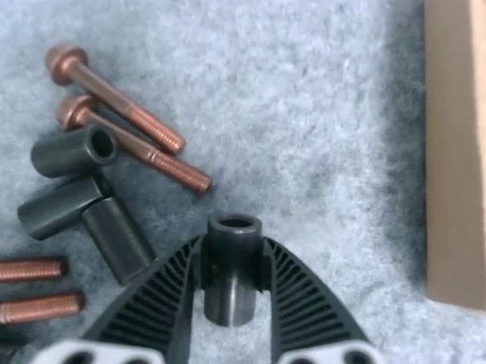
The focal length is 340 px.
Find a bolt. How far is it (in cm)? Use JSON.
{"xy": [66, 61], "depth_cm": 15.3}
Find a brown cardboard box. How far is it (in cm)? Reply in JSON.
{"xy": [454, 22], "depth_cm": 13.7}
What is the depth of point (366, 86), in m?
0.163
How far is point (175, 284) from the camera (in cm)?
9.8
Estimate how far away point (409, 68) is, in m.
0.165
